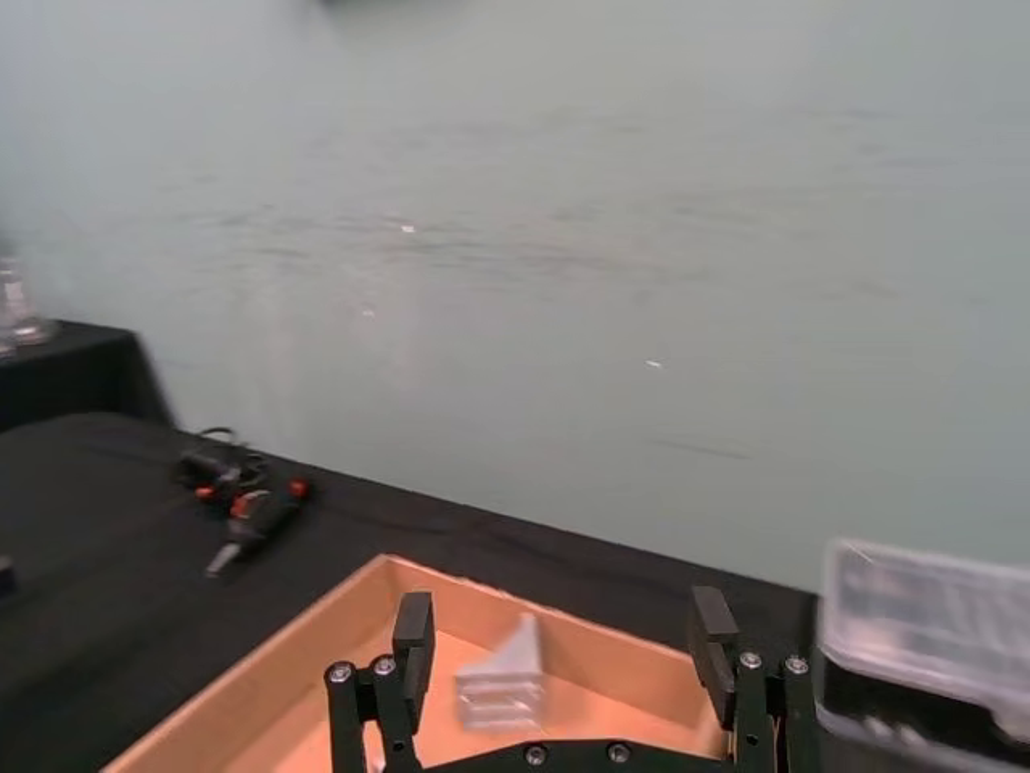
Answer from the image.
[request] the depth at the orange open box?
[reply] 30.6 cm.
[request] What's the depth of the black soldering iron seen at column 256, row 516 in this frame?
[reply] 46.3 cm.
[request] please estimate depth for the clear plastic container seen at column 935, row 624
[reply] 28.5 cm.
